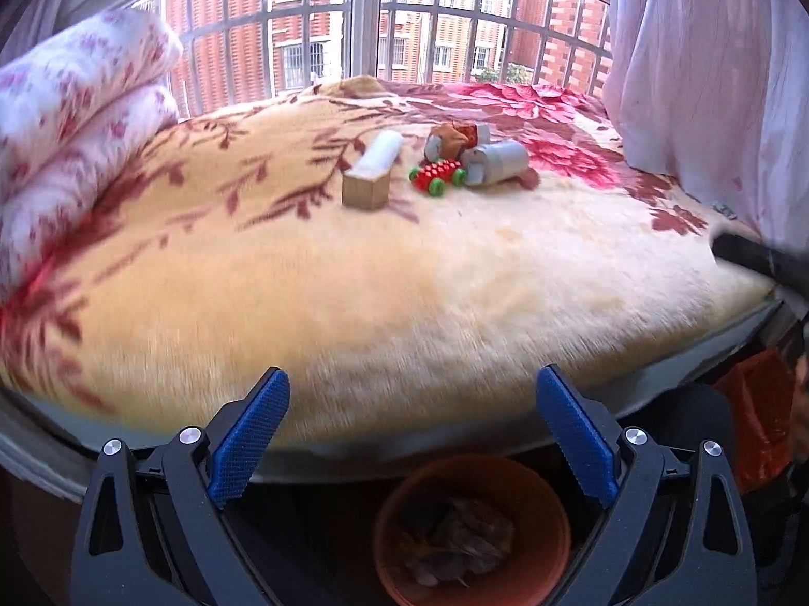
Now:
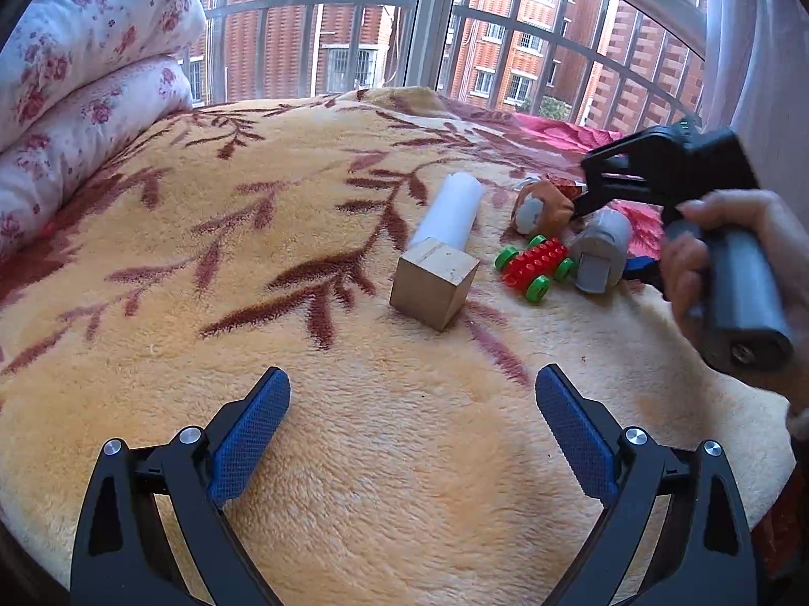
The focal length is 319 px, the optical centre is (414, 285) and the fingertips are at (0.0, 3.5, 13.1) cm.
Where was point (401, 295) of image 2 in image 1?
[347, 197]
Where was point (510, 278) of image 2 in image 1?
[417, 184]
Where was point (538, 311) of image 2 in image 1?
[437, 199]
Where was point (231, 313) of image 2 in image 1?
[252, 218]
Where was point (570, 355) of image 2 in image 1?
[452, 213]
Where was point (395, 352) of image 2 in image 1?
[345, 219]
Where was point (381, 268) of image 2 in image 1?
[337, 188]
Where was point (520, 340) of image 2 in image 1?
[421, 210]
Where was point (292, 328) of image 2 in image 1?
[288, 218]
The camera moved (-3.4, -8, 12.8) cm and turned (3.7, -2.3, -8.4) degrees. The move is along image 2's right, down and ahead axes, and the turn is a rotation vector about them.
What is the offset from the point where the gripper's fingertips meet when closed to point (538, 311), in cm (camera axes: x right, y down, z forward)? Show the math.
Match in image 1: (437, 199)
Lens distortion: small
With the camera's turn undone = (437, 199) rotated by (-3.7, 2.3, 8.4) degrees = (460, 225)
Parallax in y = 225 − 311 = -86 px
Pixels from centre = 225 − 285 = -60 px
Depth = (focal length × move down − pixels from centre × move ahead) / parallax = (319 × (-8) − (-60) × 12.8) / (-86) = (-2552 − (-768)) / (-86) = -1784 / (-86) = 20.7 cm
Right of the camera ≈ 8.5 cm
Down from the camera ≈ 1.8 cm
From the fingertips = (right, down, depth) − fingertips = (8.5, 1.8, 20.7) − (0.0, 3.5, 13.1) = (8.5, -1.7, 7.6) cm
Would the fingertips close on that exact spot? no
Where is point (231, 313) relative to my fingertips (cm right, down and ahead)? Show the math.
Match in image 1: (252, 218)
Lens distortion: too large to triangulate
Estimated depth ≈ 15.0 cm
Right of the camera ≈ -9.8 cm
Down from the camera ≈ 1.5 cm
From the fingertips = (right, down, depth) − fingertips = (-9.8, 1.5, 15.0) − (0.0, 3.5, 13.1) = (-9.8, -2.0, 1.9) cm
Would the fingertips close on that exact spot? no
